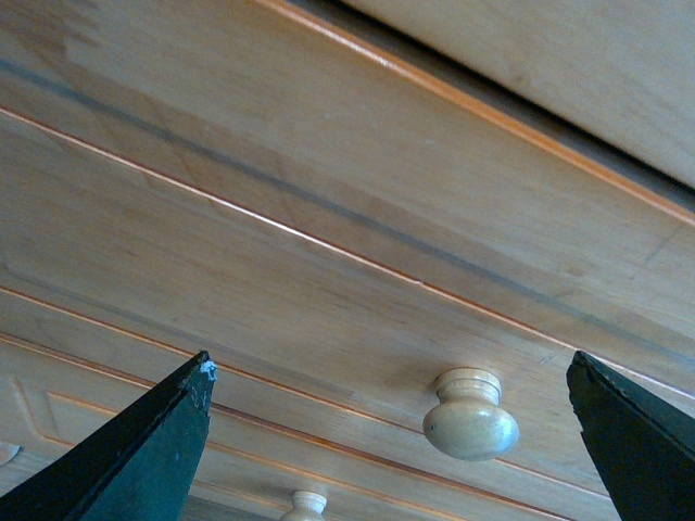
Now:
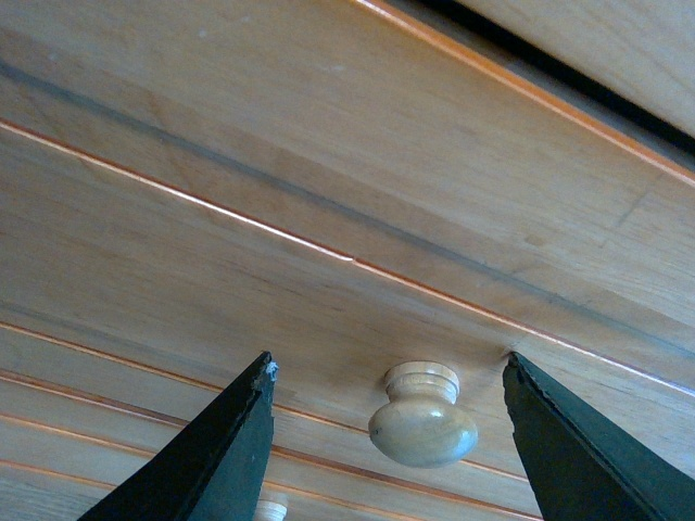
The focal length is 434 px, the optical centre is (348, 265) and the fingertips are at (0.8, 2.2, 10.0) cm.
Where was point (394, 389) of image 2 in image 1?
[445, 391]
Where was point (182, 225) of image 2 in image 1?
[282, 251]
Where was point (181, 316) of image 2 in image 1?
[266, 324]
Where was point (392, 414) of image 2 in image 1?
[446, 412]
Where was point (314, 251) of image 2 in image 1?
[388, 275]
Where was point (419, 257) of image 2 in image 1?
[476, 282]
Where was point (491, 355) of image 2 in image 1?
[531, 365]
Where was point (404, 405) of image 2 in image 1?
[457, 405]
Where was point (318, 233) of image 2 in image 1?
[394, 261]
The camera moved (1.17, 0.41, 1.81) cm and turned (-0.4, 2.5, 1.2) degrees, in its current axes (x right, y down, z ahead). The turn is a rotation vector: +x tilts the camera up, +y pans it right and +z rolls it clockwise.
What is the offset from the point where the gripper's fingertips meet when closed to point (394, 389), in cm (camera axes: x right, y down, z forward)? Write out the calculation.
Same point in image 1: (445, 391)
Lens distortion: small
With the camera's turn undone = (445, 391) rotated by (0.4, -2.5, -1.2) degrees = (428, 385)
Parallax in x = 428 - 394 = 34 px
Pixels from centre = 428 - 348 = 80 px
Depth = (focal length * move right - pixels from centre * move ahead) / parallax = (434 * 1.17 - 80 * 1.81) / 34 = (507.78 - 144.8) / 34 = 362.98 / 34 = 10.7 cm
Right of the camera = (x - centre x) * depth / focal length = (394 - 348) * 10.7 / 434 = 1.1 cm
Down from the camera = (y - centre y) * depth / focal length = (389 - 265) * 10.7 / 434 = 3.1 cm
From the fingertips = (right, down, depth) - fingertips = (1.1, 3.1, 10.7) - (0.8, 2.2, 10.0) = (0.3, 0.9, 0.7) cm
If I closed now, would that point be between the fingertips? maybe
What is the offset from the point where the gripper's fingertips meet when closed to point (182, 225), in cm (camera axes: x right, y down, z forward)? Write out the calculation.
Same point in image 1: (282, 251)
Lens distortion: small
With the camera's turn undone = (282, 251) rotated by (0.4, -2.5, -1.2) degrees = (262, 249)
Parallax in x = 262 - 182 = 80 px
Pixels from centre = 262 - 348 = -86 px
Depth = (focal length * move right - pixels from centre * move ahead) / parallax = (434 * 1.17 - (-86) * 1.81) / 80 = (507.78 - (-155.66)) / 80 = 663.44 / 80 = 8.3 cm
Right of the camera = (x - centre x) * depth / focal length = (182 - 348) * 8.3 / 434 = -3.2 cm
Down from the camera = (y - centre y) * depth / focal length = (225 - 265) * 8.3 / 434 = -0.8 cm
From the fingertips = (right, down, depth) - fingertips = (-3.2, -0.8, 8.3) - (0.8, 2.2, 10.0) = (-4.0, -3.0, -1.7) cm
If I closed now, would that point be between the fingertips? no
